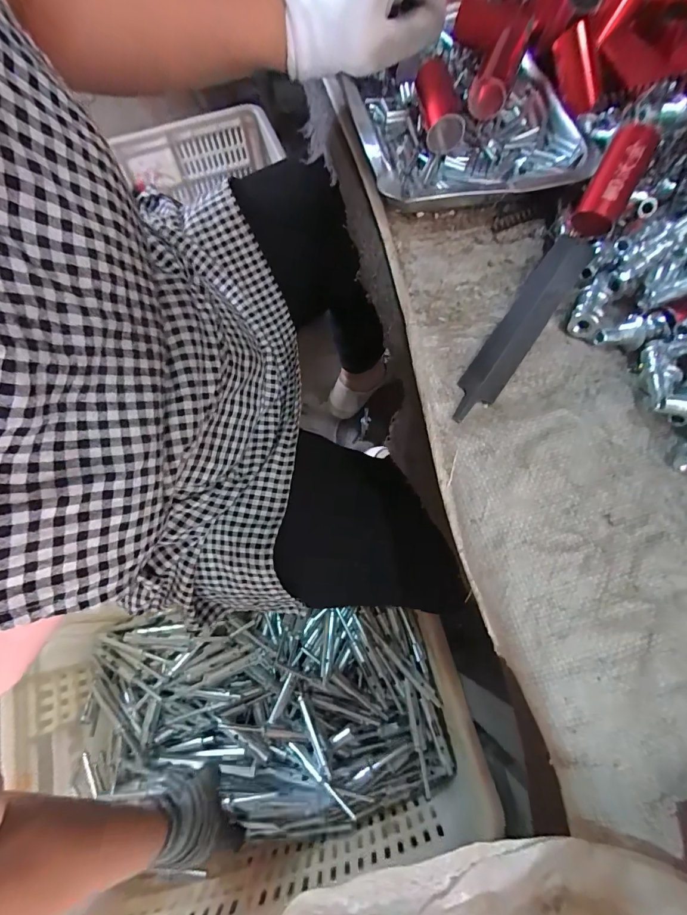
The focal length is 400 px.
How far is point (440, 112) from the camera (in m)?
0.31
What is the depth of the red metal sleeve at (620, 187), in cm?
27.3
